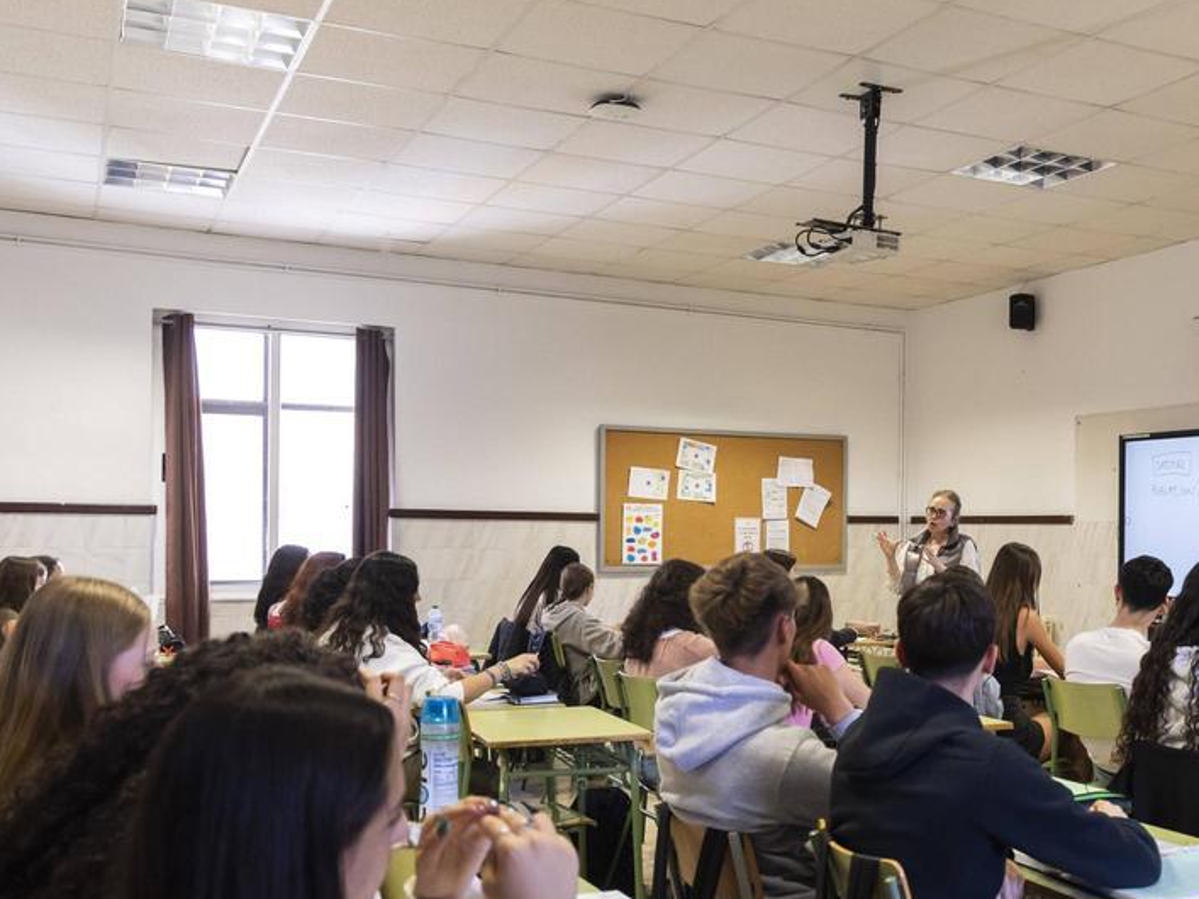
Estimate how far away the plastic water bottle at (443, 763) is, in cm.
331.6
